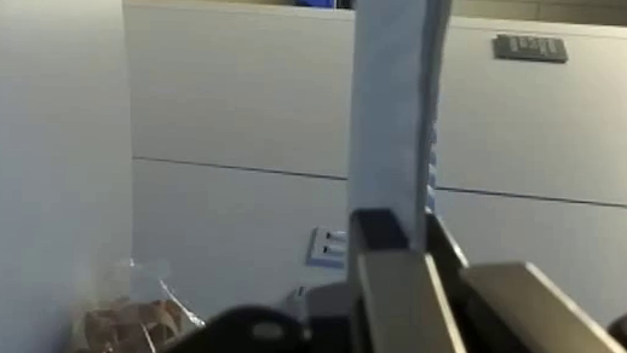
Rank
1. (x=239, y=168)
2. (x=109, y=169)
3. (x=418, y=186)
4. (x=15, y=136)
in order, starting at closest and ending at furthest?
(x=418, y=186)
(x=15, y=136)
(x=109, y=169)
(x=239, y=168)

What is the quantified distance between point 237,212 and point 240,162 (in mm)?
172

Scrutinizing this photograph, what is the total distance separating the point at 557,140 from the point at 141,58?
0.965m

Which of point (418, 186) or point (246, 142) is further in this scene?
point (246, 142)

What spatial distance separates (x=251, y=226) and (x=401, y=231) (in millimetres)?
1372

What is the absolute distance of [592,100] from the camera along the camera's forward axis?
6.497 ft

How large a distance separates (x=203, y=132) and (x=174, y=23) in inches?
23.98

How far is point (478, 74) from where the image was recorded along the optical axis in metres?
2.062

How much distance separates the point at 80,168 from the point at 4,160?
0.083 meters

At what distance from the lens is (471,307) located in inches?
5.37

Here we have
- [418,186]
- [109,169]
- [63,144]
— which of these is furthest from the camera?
[109,169]

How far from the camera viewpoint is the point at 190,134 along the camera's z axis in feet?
5.890

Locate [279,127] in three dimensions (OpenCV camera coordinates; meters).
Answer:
(-0.073, -0.101, 1.822)

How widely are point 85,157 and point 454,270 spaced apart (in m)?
0.329

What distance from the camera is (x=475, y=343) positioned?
0.139 m

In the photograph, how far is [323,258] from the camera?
1442 mm

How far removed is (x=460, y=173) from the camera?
1696 mm

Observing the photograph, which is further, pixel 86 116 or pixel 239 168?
pixel 239 168

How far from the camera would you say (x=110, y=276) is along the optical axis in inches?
18.98

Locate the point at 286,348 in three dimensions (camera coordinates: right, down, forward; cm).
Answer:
(-0.4, 2.3, 11.8)

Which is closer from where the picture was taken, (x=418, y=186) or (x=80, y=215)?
(x=418, y=186)

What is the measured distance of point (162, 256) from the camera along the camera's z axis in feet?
4.708

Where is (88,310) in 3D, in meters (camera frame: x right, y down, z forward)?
(-0.121, 0.072, 0.470)
